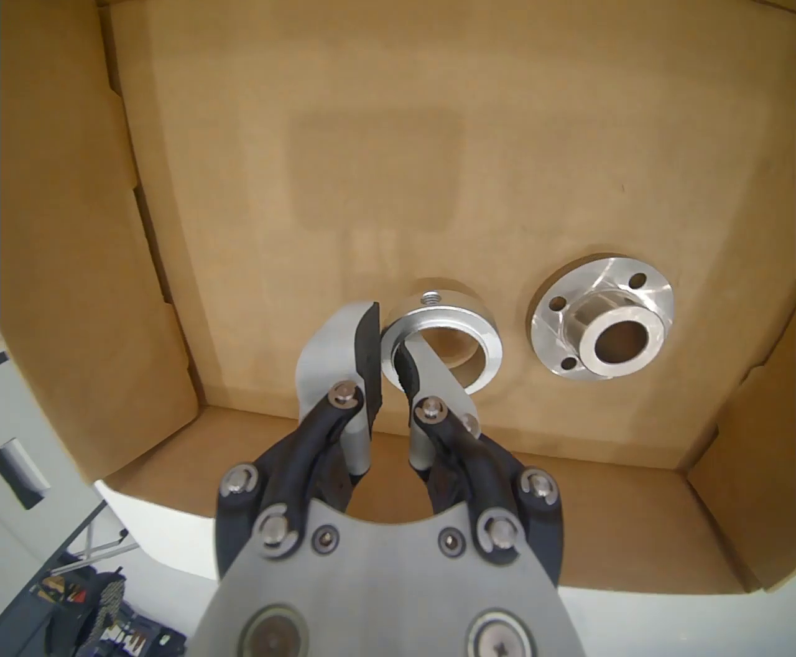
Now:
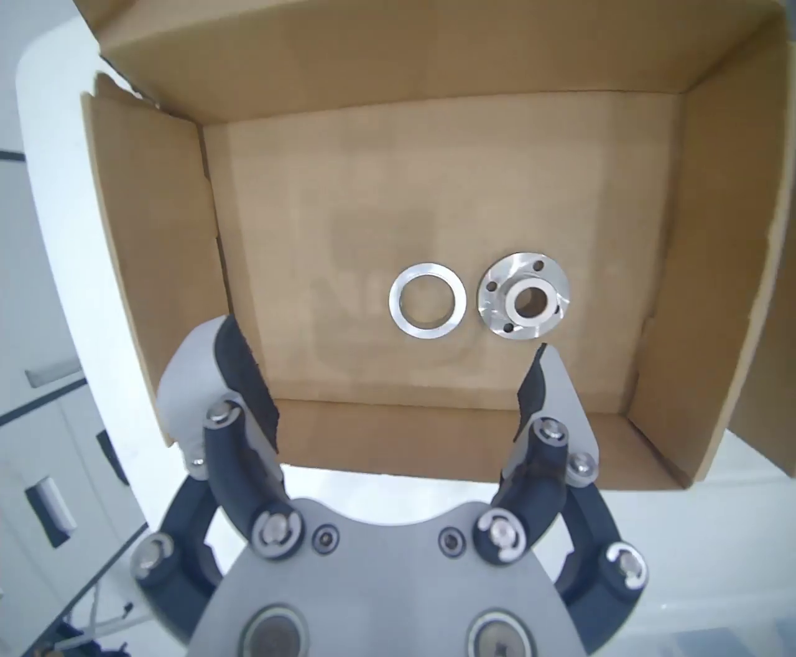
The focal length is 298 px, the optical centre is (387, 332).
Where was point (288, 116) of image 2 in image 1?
out of view
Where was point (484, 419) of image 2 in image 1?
hidden
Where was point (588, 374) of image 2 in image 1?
[655, 425]
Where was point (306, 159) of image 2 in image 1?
[271, 58]
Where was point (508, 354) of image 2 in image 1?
[560, 394]
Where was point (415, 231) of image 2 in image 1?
[446, 201]
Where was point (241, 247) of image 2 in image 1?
[174, 203]
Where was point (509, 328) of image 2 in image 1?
[569, 364]
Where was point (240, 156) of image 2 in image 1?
[164, 52]
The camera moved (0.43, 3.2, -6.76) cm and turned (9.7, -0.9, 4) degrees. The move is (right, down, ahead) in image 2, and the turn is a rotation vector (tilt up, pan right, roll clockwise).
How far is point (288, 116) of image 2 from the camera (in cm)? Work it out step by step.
Same point in image 1: out of view, so can't triangulate
Depth by eye ~ 18.0 cm
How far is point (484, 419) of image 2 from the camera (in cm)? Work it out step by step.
Same point in image 1: hidden, so can't triangulate
Depth by eye ~ 21.1 cm
